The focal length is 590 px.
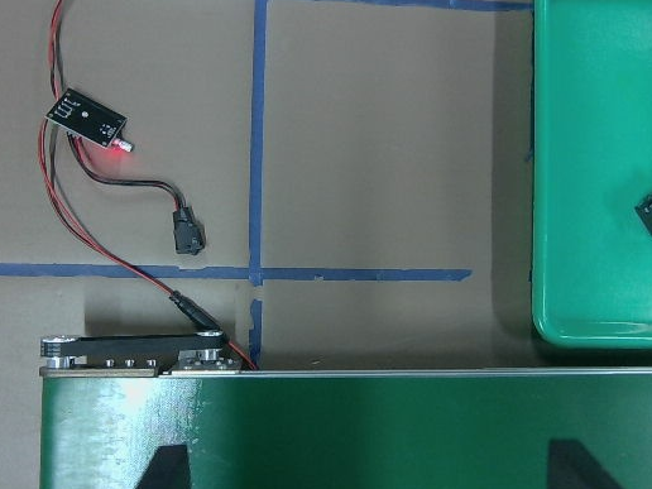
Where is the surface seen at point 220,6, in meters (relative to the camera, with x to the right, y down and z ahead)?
(-0.089, -0.200, 0.493)

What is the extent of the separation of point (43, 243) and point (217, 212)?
0.141 meters

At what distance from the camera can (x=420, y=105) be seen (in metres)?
0.510

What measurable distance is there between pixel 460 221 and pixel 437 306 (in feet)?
0.249

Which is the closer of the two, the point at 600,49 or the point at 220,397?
the point at 220,397

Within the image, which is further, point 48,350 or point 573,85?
point 573,85

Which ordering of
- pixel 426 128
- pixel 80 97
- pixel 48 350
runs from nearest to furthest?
pixel 48 350 < pixel 80 97 < pixel 426 128

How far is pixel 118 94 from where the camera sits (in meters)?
0.480

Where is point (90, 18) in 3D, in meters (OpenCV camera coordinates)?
(-0.194, -0.186, 0.480)

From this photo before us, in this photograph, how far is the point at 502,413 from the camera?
0.427 m

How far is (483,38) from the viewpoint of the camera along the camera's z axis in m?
0.519

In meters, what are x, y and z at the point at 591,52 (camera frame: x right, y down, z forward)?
(0.239, -0.172, 0.529)

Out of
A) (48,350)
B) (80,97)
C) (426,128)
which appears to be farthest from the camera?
(426,128)

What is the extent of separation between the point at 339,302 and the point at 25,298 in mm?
253

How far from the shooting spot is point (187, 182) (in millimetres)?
484

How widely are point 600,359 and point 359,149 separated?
11.04 inches

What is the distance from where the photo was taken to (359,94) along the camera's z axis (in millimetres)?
504

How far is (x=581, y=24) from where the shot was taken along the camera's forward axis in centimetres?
52.9

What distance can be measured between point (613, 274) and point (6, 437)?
52.6 centimetres

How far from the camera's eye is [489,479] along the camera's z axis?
42.4 centimetres

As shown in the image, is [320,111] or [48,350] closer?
[48,350]

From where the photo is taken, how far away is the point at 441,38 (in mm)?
514

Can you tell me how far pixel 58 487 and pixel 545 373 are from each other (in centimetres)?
35.1
